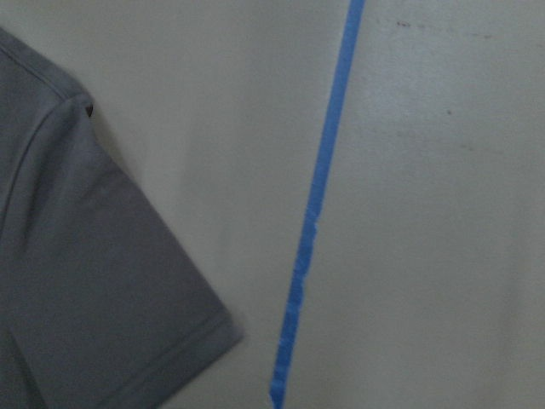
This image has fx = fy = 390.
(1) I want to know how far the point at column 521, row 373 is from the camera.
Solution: 23.9 cm
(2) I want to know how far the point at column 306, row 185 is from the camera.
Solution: 26.6 cm
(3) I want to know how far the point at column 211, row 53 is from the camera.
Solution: 28.7 cm
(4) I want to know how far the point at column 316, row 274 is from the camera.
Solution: 25.7 cm
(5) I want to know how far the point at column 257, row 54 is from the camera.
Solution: 28.3 cm
